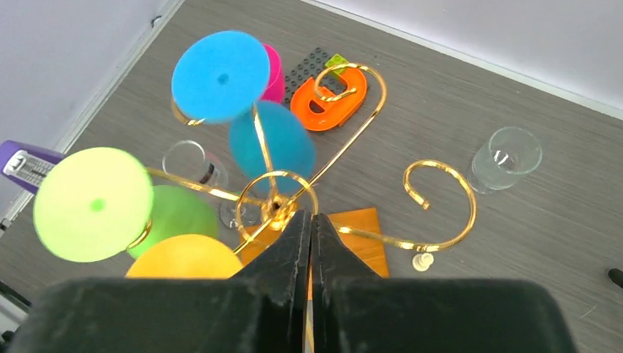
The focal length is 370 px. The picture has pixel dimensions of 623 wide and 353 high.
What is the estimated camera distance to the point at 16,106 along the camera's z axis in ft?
2.058

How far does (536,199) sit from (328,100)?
14.27 inches

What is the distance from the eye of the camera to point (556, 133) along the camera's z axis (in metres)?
0.585

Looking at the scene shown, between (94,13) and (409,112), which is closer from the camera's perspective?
(409,112)

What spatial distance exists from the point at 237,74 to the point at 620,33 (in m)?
0.548

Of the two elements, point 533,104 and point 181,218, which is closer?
point 181,218

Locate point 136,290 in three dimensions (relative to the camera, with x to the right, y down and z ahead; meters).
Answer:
(-0.016, 0.011, 0.034)

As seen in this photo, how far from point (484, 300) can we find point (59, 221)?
267 millimetres

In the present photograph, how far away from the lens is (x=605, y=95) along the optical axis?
23.21 inches

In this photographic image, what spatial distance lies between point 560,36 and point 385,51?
10.78 inches

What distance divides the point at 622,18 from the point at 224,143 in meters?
0.609

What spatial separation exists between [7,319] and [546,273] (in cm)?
82.0

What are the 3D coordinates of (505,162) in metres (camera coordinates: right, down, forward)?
(0.266, -0.019, 0.493)

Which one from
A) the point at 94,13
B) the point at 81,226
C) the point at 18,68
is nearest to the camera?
the point at 81,226

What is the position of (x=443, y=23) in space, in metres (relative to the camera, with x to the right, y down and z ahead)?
(0.230, -0.266, 0.629)

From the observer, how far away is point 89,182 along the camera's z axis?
241 mm

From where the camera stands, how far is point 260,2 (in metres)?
0.737

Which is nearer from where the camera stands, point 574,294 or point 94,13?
point 574,294

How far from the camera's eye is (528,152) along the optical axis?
18.52 inches

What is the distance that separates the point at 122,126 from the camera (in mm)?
671

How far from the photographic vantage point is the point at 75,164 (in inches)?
9.59

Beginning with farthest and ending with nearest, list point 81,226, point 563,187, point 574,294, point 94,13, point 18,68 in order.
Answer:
point 94,13
point 18,68
point 563,187
point 574,294
point 81,226

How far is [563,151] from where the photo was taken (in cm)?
57.4
